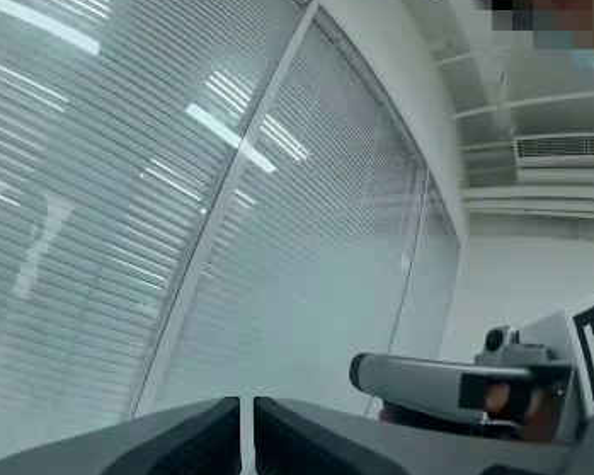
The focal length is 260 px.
Input: Not the pixel distance, the real one: how far is point 118,300 from point 281,366? Report lengths in centimeters. No need to be exact. Use a full sentence.
Output: Taking depth into account, point 118,300 and point 281,366 are 51 cm apart.
Input: Range to point 82,257? Report lengths in centimeters. No need to be exact. Tell me briefly.
Output: Judging by eye, point 82,257 is 36 cm from the camera.
Input: Is the camera closer to point 426,128 than to point 254,196?
Output: Nope.
Input: Tell me the distance from the camera to point 118,300. Report lengths in centimeters. No need to be exact. Tell me briefly.
Output: The camera is separated from point 118,300 by 41 cm.
Input: Point 281,366 is how far from the camera? Report lengths in centimeters. No need to be exact. Tell me briefly.
Output: Judging by eye, point 281,366 is 71 cm from the camera.
Input: What distance is point 247,251 from the camera at? Report lengths in centimeters. No need to be exact. Tell me briefly.
Output: Point 247,251 lies at roughly 63 cm from the camera.
Input: Tell me the distance from the viewpoint to point 438,106. Report lengths in centimeters. No need to be exact. Tell me briefly.
Output: The distance from the camera to point 438,106 is 181 cm.
